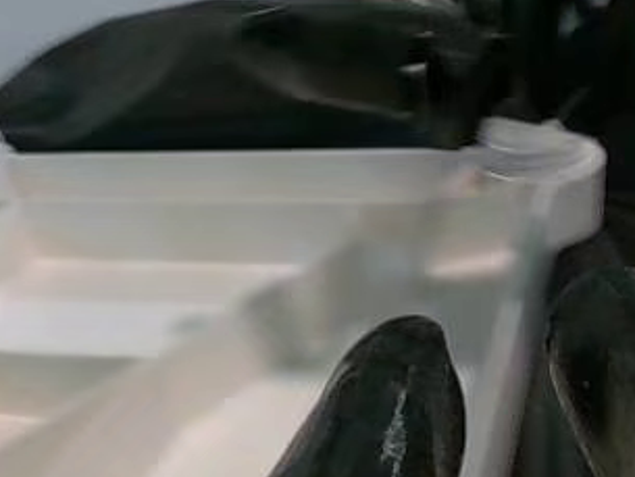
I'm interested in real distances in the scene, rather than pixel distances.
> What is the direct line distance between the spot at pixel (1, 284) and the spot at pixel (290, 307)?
158 mm
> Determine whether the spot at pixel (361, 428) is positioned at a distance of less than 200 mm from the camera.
yes
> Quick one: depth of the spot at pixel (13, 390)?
302 mm
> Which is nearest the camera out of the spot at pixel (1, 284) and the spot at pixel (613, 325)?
the spot at pixel (613, 325)
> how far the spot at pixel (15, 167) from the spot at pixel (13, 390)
171 mm
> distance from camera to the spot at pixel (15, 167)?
443 mm
